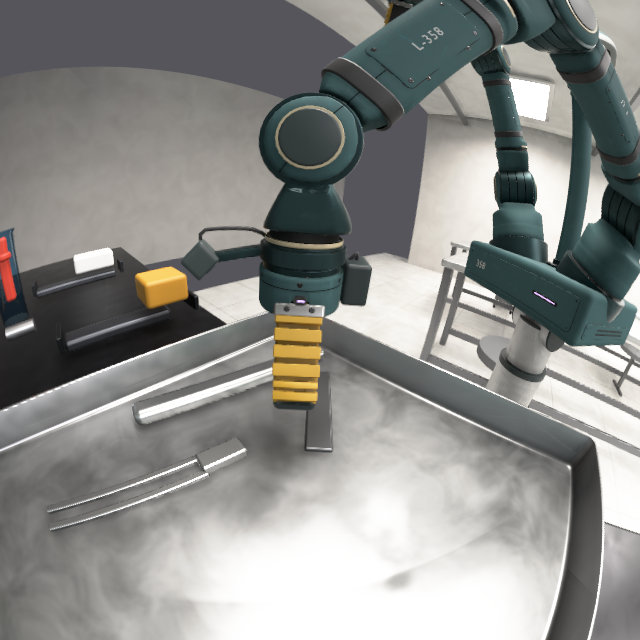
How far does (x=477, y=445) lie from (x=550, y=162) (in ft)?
17.907

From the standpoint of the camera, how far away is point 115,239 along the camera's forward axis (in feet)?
10.629

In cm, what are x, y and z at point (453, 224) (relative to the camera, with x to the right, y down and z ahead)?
(254.5, -182.1, 457.5)

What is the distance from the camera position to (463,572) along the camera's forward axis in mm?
134

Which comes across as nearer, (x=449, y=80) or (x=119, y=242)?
(x=449, y=80)

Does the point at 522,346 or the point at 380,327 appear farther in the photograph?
the point at 380,327

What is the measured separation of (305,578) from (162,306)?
0.497 meters

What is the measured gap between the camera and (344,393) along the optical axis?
350 millimetres

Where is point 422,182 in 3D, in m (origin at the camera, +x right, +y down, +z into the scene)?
(2.030, -2.724, 4.691)

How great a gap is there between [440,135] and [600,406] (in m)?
5.105

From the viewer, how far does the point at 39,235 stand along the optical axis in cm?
221.8

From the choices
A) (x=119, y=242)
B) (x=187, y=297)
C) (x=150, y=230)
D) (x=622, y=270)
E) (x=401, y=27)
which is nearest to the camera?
(x=401, y=27)

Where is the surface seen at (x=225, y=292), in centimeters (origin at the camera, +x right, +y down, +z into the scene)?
(-106.9, -31.1, 296.1)

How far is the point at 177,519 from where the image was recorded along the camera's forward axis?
0.543ft

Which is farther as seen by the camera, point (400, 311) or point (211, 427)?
point (400, 311)

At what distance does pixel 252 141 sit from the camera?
438.6 centimetres

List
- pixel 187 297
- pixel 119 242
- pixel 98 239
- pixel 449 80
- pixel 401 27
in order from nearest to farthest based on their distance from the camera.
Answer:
pixel 401 27 → pixel 187 297 → pixel 449 80 → pixel 98 239 → pixel 119 242

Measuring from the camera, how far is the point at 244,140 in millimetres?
4252

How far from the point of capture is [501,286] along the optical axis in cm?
49.4

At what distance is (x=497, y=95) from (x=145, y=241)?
15.252ft

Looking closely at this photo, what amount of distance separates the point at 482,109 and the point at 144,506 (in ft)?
18.231

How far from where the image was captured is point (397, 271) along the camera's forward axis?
4.669 metres

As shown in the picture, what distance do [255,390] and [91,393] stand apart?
0.213m
